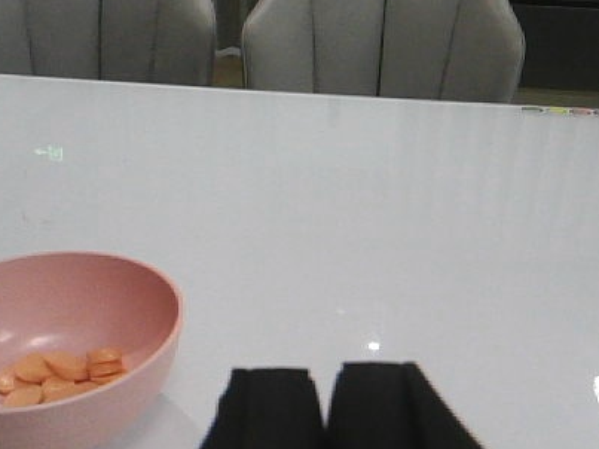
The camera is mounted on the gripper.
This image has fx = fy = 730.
Looking through the camera, pixel x=388, y=250 is about 55.0 centimetres away.
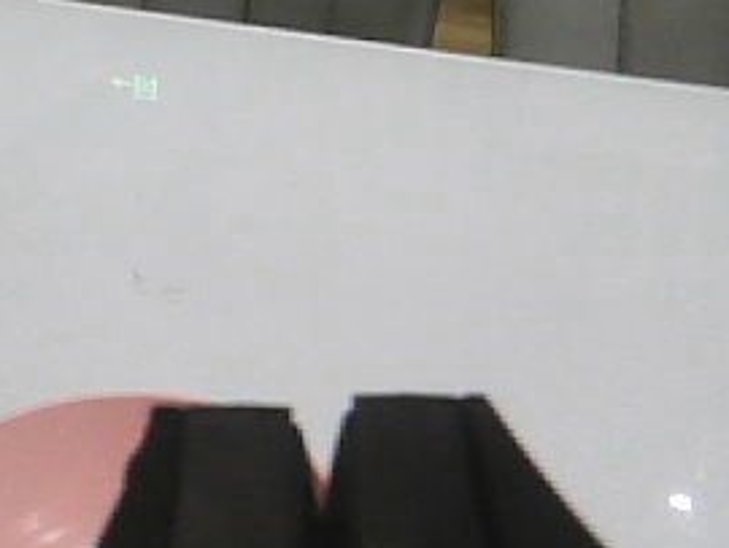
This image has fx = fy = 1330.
Looking through the camera, pixel x=79, y=152 is about 76.4 centimetres away.
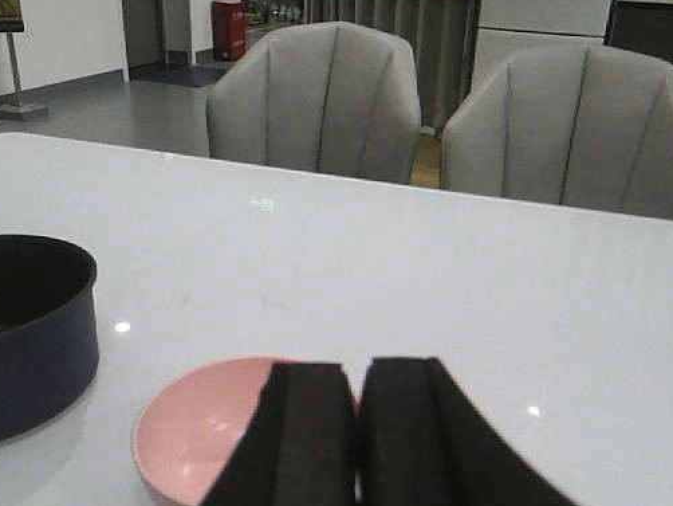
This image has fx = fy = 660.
Looking through the camera, pixel x=518, y=375 is about 54.4 centimetres away.
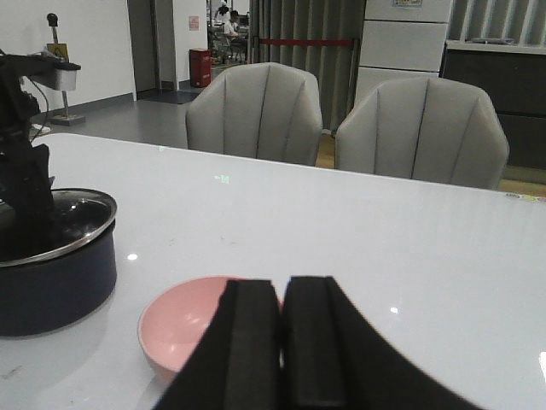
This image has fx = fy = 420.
Looking through the camera, pixel x=343, y=139 is about 127.3 centimetres away.
